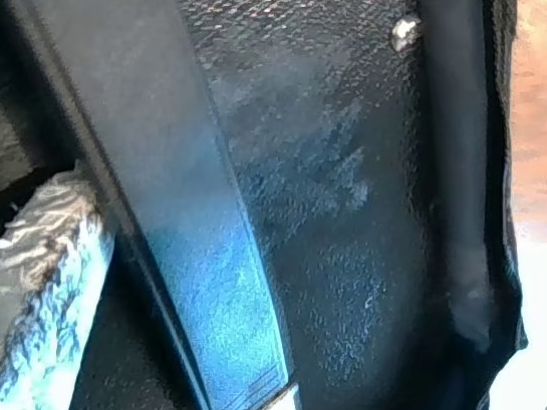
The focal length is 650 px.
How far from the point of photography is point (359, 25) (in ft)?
1.004

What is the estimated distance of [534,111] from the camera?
44.1cm

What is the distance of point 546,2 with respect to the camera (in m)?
0.403

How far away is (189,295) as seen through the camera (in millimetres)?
218

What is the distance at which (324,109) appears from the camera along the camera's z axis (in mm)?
314

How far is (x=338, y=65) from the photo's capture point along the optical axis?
0.309 meters

